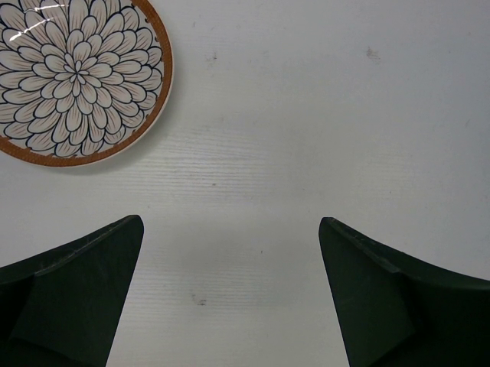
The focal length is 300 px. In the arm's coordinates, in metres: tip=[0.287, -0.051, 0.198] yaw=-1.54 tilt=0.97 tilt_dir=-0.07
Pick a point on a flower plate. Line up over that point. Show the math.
Flower plate: pixel (76, 76)
Going straight down, the gripper lands at: (212, 217)
Gap right in the image: about -0.146 m
Gap up in the image: about 0.147 m
Image right, in the arm's axes = (cos(yaw), sin(yaw)) = (cos(-1.54), sin(-1.54)) = (0.031, -1.000)
Image up, in the arm's axes = (-sin(yaw), cos(yaw)) = (1.000, 0.031)
Move = gap right * image right + gap up * image up = -0.146 * (0.031, -1.000) + 0.147 * (1.000, 0.031) = (0.142, 0.151) m
Target = tip + move = (0.287, -0.051) + (0.142, 0.151) = (0.429, 0.100) m
Distance to move = sqrt(0.142^2 + 0.151^2) = 0.207 m
Lined up before the move (within 0.02 m)? 0.207 >= 0.02, so no
